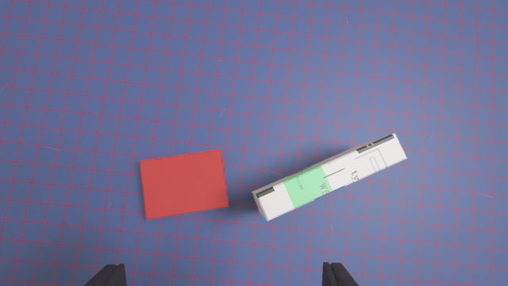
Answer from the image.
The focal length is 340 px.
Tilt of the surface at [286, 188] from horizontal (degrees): 0
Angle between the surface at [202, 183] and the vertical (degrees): 90
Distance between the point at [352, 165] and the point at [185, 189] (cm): 10.9
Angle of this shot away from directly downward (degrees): 8
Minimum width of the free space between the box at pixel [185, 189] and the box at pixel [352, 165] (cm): 1.6
